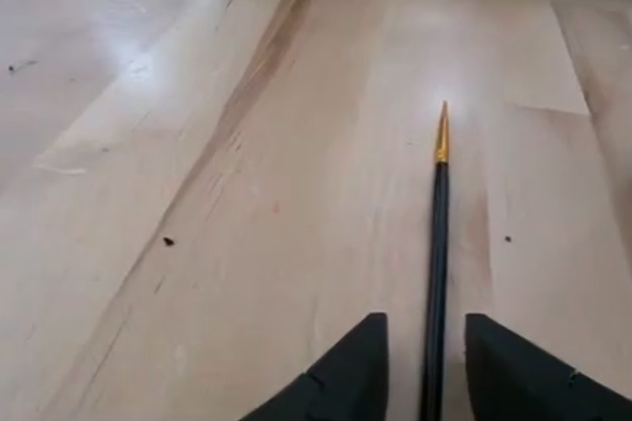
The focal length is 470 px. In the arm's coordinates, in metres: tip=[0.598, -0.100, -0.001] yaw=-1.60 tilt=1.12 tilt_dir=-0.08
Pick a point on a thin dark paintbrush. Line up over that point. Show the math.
Thin dark paintbrush: pixel (430, 407)
Where the gripper would land: (422, 355)
Gap right in the picture: about 0.001 m
Gap up in the picture: about -0.014 m
Picture right, in the arm's axes = (cos(yaw), sin(yaw)) = (cos(-1.60), sin(-1.60)) = (-0.029, -1.000)
Picture up, in the arm's axes = (-sin(yaw), cos(yaw)) = (1.000, -0.029)
Move = gap right * picture right + gap up * picture up = 0.001 * (-0.029, -1.000) + (-0.014) * (1.000, -0.029) = (-0.014, -0.001) m
New position = tip + move = (0.598, -0.100) + (-0.014, -0.001) = (0.584, -0.101) m
Length of the move = sqrt((-0.014)^2 + (-0.001)^2) = 0.014 m
Lined up to begin with (within 0.02 m)? 0.014 < 0.02, so yes
